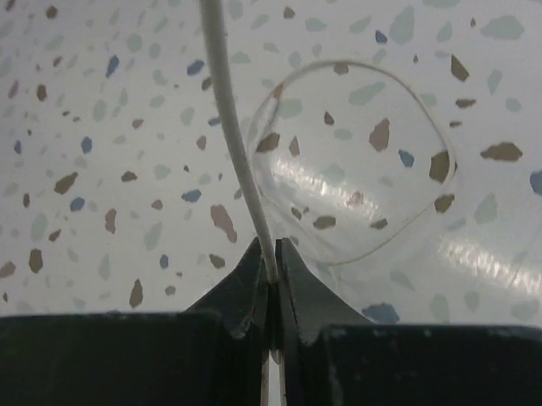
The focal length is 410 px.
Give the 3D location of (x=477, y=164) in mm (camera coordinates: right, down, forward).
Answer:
(113, -21, 218)

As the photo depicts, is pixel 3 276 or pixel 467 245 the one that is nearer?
pixel 467 245

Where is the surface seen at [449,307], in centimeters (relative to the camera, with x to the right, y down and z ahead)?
(9.2, 5.4, 20.7)

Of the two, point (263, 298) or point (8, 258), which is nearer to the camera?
point (263, 298)

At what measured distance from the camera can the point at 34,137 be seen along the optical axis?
368 millimetres

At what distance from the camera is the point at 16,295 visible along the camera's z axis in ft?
1.080

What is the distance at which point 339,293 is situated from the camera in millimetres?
230

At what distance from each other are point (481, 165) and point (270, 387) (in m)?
0.172

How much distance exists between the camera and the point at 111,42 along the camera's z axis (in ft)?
1.178

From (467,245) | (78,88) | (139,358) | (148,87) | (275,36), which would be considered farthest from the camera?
(78,88)

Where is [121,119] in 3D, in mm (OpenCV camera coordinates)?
(-122, -69, 331)

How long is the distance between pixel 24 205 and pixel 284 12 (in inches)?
10.72

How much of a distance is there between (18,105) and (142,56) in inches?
5.80

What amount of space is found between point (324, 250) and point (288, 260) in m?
0.126

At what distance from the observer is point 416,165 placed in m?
0.231

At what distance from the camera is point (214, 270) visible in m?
0.265

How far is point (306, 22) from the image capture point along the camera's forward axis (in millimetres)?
283

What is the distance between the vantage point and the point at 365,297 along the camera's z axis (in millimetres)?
224

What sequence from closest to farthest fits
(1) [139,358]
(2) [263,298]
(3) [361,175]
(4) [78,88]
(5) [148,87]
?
(1) [139,358]
(2) [263,298]
(3) [361,175]
(5) [148,87]
(4) [78,88]

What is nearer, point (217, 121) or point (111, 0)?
point (217, 121)

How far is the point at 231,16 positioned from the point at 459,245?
23.4 centimetres

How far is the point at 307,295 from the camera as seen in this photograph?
0.299ft

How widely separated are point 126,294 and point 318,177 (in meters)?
0.159
